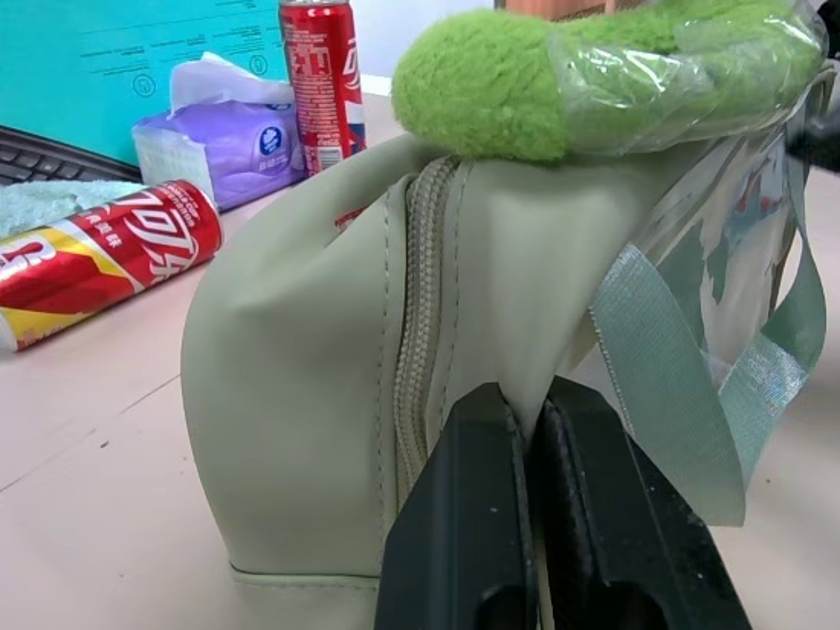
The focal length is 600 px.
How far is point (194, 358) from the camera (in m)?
0.122
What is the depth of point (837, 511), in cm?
23.8
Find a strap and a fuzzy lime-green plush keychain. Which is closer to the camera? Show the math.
Strap: pixel (706, 435), depth ≈ 11.7 cm
Fuzzy lime-green plush keychain: pixel (492, 84), depth ≈ 9.4 cm
Compare the depths: 9.4 < 11.7
Answer: fuzzy lime-green plush keychain
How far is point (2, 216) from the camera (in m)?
0.398
